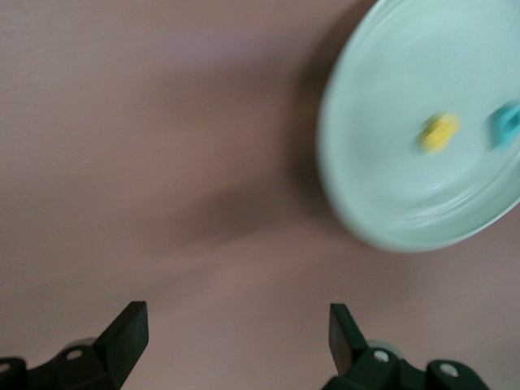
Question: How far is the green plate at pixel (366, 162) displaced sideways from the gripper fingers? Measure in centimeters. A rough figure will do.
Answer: Roughly 9 cm to the right for the green plate at pixel (366, 162).

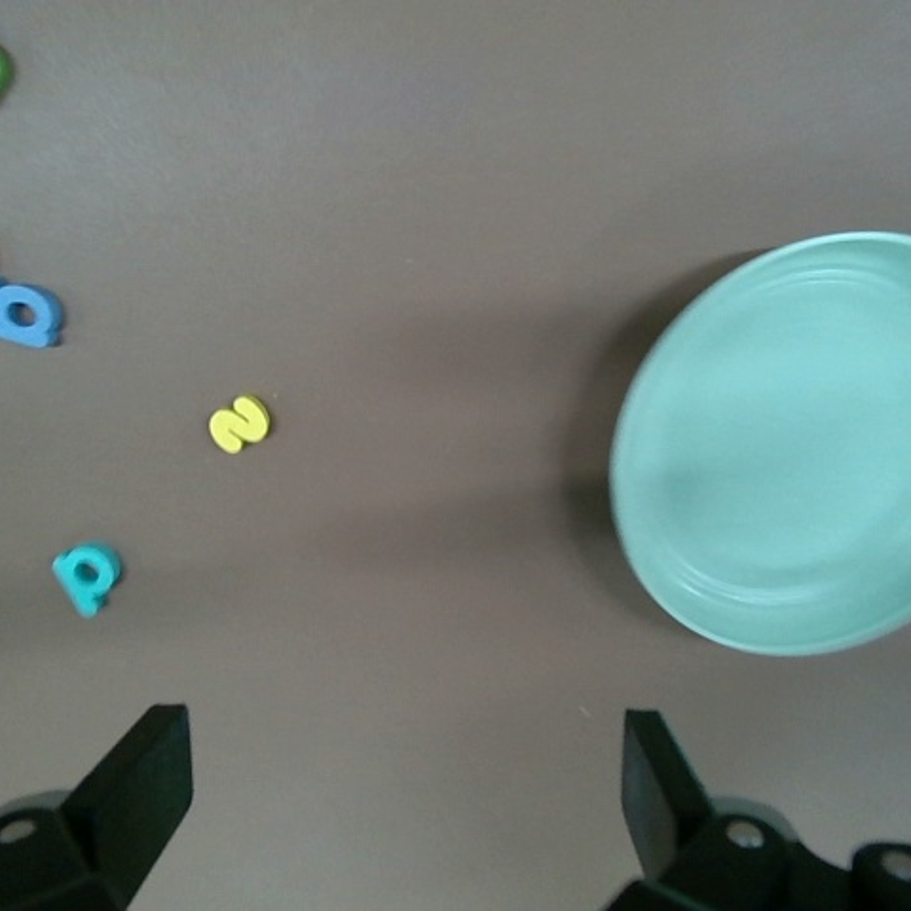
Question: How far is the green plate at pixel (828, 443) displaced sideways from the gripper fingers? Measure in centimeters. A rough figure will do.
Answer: Roughly 19 cm to the right for the green plate at pixel (828, 443).

